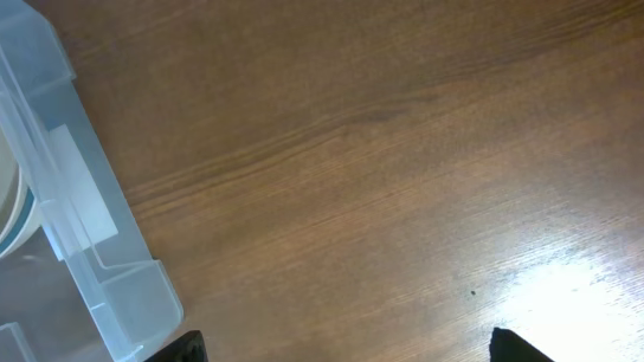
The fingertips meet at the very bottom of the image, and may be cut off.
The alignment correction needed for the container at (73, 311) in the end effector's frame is 11.1 in to the left and 7.6 in down.
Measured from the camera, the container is 15.9 in away.
